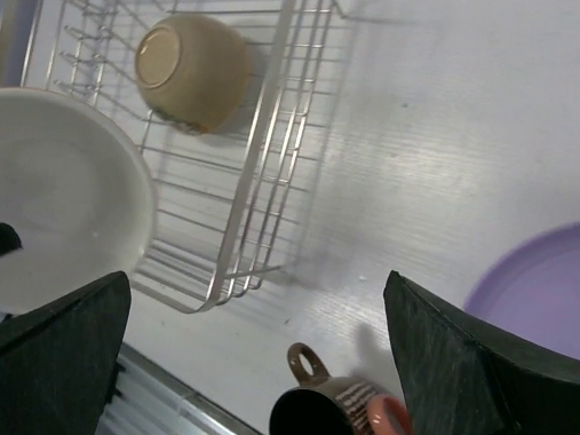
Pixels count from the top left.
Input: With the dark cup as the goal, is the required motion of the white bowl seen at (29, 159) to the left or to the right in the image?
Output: right
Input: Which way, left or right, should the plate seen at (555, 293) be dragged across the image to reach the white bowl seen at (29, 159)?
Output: left
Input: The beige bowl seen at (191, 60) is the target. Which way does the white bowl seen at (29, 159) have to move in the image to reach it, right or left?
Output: right
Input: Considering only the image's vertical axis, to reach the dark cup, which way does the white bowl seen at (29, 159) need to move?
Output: down
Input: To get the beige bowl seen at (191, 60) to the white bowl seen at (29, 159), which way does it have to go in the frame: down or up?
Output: down
